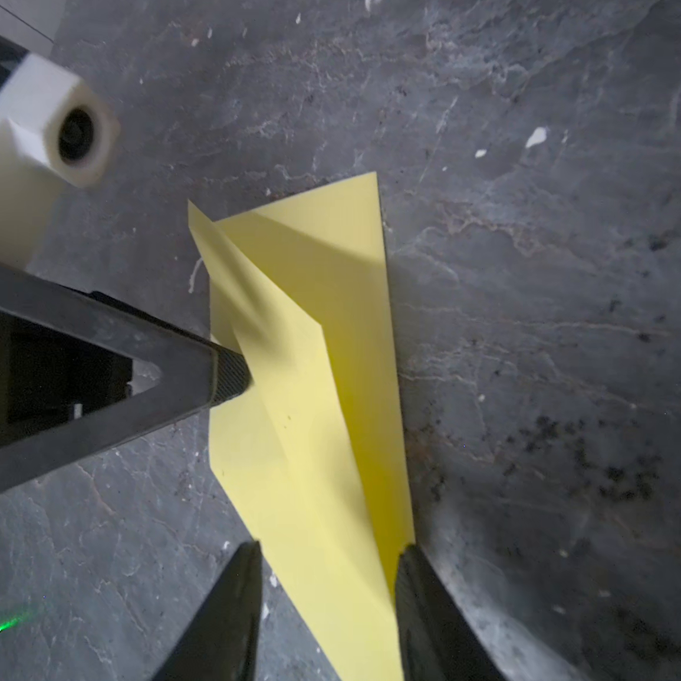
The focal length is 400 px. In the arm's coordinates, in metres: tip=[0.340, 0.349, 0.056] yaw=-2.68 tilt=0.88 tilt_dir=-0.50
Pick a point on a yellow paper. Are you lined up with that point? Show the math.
Yellow paper: pixel (308, 438)
Where the gripper would land if it went straight down: (396, 527)
Error right in the picture ≈ -0.032 m
Error up in the picture ≈ 0.026 m
Picture right, in the arm's axes = (cos(yaw), sin(yaw)) = (cos(-2.68), sin(-2.68)) = (-0.895, -0.445)
Picture up, in the arm's axes = (-sin(yaw), cos(yaw)) = (0.445, -0.895)
Move = error right × picture right + error up × picture up = -0.032 × (-0.895, -0.445) + 0.026 × (0.445, -0.895) = (0.040, -0.009) m
Goal = tip + move = (0.340, 0.349) + (0.040, -0.009) = (0.380, 0.340) m
Distance to move = √(0.040² + (-0.009)²) = 0.041 m
Lined up (within 0.02 m)? 0.041 ≥ 0.02, so no
